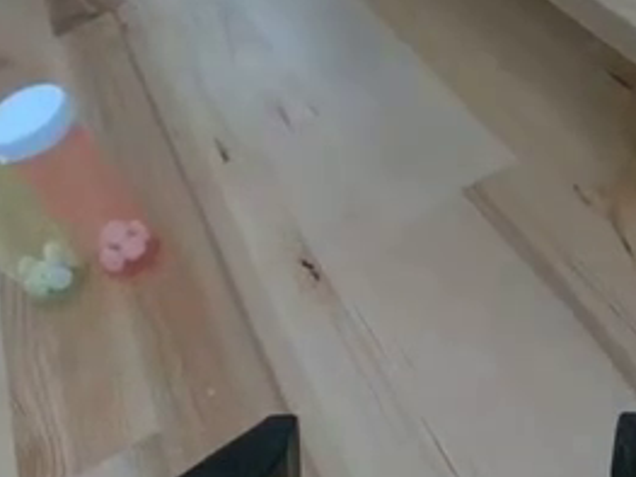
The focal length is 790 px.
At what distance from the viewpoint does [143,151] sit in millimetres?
324

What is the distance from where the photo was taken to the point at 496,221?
232 millimetres

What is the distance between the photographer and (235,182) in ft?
0.947

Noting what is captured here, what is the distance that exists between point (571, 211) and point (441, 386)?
0.221 feet

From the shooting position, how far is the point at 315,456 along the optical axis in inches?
7.81

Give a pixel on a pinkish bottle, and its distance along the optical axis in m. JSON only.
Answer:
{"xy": [83, 185], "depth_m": 0.243}

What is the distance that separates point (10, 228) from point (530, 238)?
0.164m

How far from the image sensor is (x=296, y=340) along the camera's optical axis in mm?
228

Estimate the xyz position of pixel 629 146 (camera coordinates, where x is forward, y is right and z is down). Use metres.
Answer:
(0.235, 0.095, -0.028)

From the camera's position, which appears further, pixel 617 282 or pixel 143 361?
pixel 143 361

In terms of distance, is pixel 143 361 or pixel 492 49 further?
pixel 492 49

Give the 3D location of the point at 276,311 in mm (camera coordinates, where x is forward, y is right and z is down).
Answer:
(238, -12, 22)

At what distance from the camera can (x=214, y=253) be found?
0.876 ft

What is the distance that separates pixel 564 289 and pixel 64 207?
0.148 m

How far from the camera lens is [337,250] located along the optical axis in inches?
9.74

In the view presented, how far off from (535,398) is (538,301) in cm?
3.1

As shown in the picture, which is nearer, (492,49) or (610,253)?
(610,253)

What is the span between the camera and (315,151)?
0.285 meters
